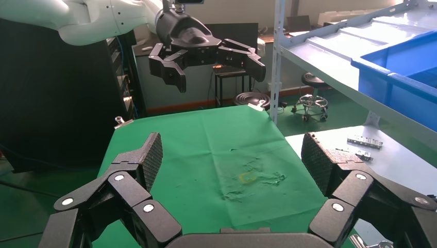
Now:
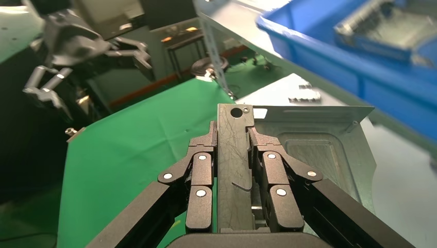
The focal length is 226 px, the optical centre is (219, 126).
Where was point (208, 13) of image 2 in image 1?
[286, 47]
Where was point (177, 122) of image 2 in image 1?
[223, 139]
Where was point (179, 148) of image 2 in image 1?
[223, 164]
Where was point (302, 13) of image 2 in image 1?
[398, 61]
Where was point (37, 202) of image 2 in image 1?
[55, 180]
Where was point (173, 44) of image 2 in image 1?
[223, 72]
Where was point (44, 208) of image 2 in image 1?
[58, 187]
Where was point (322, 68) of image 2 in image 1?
[424, 116]
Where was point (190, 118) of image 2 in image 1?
[236, 139]
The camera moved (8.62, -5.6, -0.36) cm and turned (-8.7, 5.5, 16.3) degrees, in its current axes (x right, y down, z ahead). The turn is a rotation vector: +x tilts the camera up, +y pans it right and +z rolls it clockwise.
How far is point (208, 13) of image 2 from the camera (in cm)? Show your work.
Match in image 1: (286, 47)
Lens distortion: small
Corrected for the turn = (286, 47) rotated by (8.7, -5.5, -16.3) degrees = (236, -5)
Disparity in x = 236 - 208 = 28 px
Pixels from centre = 236 - 219 = 17 px
Depth = (focal length * move right - pixels from centre * move ahead) / disparity = (226 * 8.62 - 17 * (-0.36)) / 28 = (1948.12 - (-6.12)) / 28 = 1954.24 / 28 = 69.8 cm
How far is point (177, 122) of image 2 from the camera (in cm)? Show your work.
Match in image 1: (223, 139)
Lens distortion: small
Corrected for the turn = (223, 139) rotated by (8.7, -5.5, -16.3) degrees = (200, 106)
Disparity in x = 200 - 177 = 23 px
Pixels from centre = 200 - 219 = -19 px
Depth = (focal length * move right - pixels from centre * move ahead) / disparity = (226 * 8.62 - (-19) * (-0.36)) / 23 = (1948.12 - 6.84) / 23 = 1941.28 / 23 = 84.4 cm
